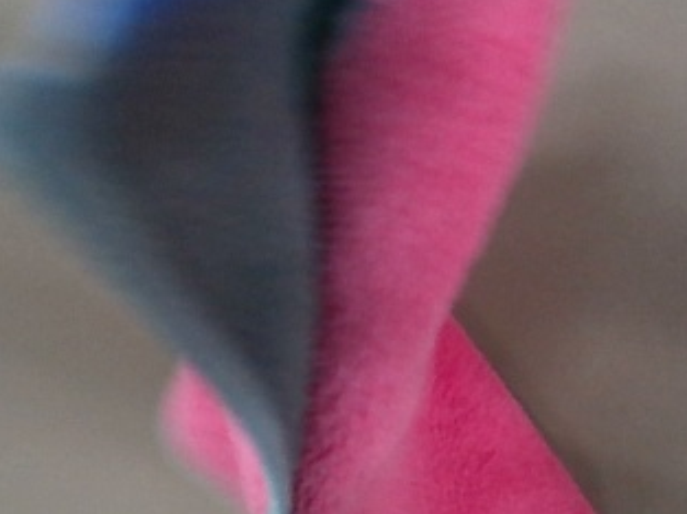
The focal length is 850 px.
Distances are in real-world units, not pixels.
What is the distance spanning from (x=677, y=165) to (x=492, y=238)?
0.054 m

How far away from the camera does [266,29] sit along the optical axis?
6.55 inches

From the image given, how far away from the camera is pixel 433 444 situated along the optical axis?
247 mm

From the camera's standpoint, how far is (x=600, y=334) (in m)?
0.246

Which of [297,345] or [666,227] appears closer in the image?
[297,345]

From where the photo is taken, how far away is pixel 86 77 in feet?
0.617

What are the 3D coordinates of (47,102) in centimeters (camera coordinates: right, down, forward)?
(-7.2, -3.7, 20.7)

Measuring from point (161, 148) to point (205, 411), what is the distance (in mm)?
142

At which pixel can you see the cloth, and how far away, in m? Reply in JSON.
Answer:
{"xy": [413, 293], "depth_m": 0.165}

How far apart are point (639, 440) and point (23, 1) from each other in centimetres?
22.9

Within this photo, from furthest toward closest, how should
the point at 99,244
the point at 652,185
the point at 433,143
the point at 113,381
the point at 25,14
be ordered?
the point at 113,381 → the point at 25,14 → the point at 652,185 → the point at 99,244 → the point at 433,143

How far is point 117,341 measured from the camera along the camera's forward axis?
285 millimetres

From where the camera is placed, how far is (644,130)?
229 mm

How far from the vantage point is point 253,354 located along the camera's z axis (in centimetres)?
15.2

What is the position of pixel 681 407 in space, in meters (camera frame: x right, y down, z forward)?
(0.099, 0.044, 0.246)

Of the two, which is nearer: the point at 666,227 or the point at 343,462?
the point at 343,462

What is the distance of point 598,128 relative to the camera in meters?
0.232
